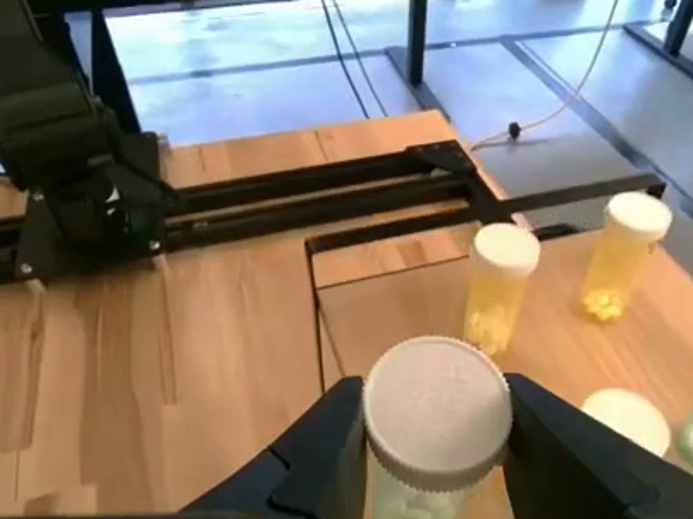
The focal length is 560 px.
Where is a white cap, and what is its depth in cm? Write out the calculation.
Location: (435, 396)
Opposite edges: (437, 337), (437, 490)
Apparent span = 490 - 337 = 153 px
Real span: about 2.7 cm
Distance = focal length * real span / apparent span = 560 * 2.7 / 153 = 9.9 cm
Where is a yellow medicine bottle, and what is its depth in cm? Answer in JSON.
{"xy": [638, 215], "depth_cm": 23.7}
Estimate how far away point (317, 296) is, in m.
0.286
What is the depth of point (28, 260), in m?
0.475
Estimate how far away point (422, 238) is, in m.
0.541
